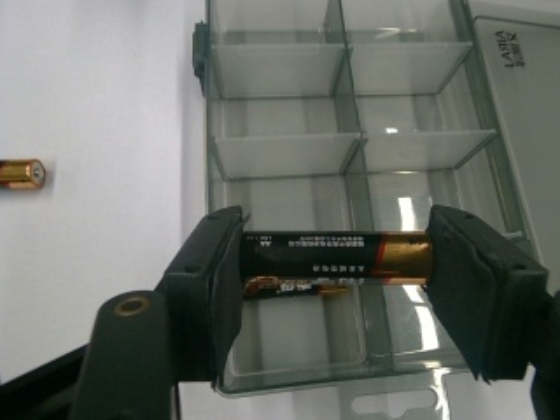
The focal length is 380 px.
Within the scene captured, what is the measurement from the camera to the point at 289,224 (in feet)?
0.627

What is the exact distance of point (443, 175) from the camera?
0.657ft

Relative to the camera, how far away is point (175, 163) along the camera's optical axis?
20.0cm

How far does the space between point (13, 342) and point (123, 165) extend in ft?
0.305

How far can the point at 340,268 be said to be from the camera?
0.274 ft

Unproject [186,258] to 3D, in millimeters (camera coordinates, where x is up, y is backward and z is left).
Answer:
(-9, -71, 17)

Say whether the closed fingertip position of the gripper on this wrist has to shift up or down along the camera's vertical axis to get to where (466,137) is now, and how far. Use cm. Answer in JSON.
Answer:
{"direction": "up", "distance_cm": 4.1}

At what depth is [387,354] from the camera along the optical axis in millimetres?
139

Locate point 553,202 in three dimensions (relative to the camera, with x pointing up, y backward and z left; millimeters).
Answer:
(4, -199, -150)

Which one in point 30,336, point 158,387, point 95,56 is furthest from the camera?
point 95,56

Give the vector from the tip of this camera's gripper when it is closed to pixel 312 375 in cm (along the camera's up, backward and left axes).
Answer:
(-5.5, -3.4, 0.3)

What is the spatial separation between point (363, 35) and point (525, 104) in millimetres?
105

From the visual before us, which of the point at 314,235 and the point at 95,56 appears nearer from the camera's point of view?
the point at 314,235

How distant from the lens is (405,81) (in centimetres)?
20.3

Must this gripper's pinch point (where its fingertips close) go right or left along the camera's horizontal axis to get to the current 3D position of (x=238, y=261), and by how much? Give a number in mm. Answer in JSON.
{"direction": "left", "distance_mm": 24}

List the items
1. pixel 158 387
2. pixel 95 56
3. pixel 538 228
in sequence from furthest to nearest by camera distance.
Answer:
pixel 95 56 → pixel 538 228 → pixel 158 387

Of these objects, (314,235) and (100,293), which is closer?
(314,235)

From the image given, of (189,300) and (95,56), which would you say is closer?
(189,300)

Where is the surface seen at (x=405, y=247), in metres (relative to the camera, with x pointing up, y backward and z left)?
(-0.008, -0.083, -0.028)

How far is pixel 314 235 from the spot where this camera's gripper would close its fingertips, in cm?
2.7

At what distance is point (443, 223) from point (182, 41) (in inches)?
7.77

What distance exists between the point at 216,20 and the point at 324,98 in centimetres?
7.1

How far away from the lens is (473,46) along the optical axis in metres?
0.178

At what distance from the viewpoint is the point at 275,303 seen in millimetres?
180

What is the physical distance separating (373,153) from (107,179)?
0.436ft

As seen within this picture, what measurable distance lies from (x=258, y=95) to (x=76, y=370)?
17.2 cm

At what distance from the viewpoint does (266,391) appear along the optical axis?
5.18 inches
